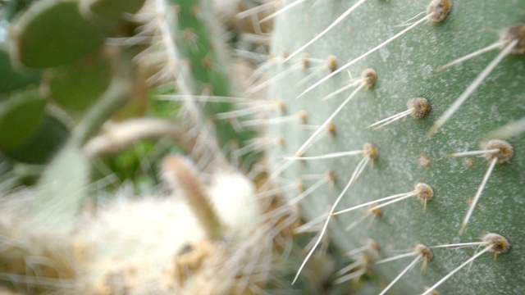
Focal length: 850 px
Determine whether the surface at <464, 102> is positioned farther from the camera than the small green pad near <61, 188>. True or false?
Answer: False
Work out how far the surface at <97, 238> is from the camera's viewpoint. Give it in mm. No need to be exact.
Answer: 677 millimeters
Guess how far the surface at <52, 88> is from the lens. Give it in mm. No need to be exact.
Answer: 718 millimeters
How far is the surface at <308, 76> from where the picture was taken? Give it in mm. No need to be exact.
Answer: 505 millimeters
